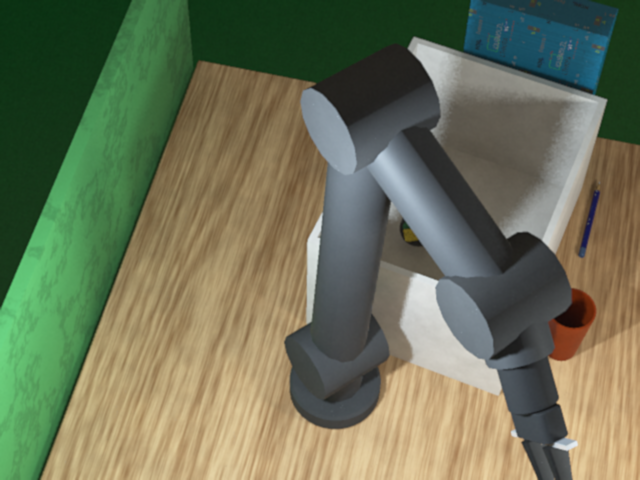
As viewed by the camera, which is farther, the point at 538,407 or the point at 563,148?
the point at 563,148

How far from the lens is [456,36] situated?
358.4 centimetres

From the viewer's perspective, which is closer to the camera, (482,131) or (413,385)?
(413,385)

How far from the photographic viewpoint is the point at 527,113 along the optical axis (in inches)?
84.24

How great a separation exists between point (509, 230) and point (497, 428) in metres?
0.340

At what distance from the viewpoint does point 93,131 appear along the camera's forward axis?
191.6 cm

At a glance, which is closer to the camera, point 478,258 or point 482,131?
point 478,258

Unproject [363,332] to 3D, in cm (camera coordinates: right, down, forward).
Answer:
(5.6, 12.0, 184.4)

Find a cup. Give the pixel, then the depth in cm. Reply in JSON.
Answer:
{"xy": [572, 320], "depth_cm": 206.1}

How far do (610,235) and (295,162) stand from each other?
0.506m

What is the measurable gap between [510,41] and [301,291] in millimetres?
480

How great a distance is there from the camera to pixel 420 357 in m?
2.040

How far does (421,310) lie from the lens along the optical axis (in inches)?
76.32

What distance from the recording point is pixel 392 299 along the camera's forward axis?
6.386ft

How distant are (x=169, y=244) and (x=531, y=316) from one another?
82.8 cm

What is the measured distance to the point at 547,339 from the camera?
1.504 metres

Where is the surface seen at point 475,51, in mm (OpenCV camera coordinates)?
(231, -280, 2110)

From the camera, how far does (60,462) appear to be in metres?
1.967
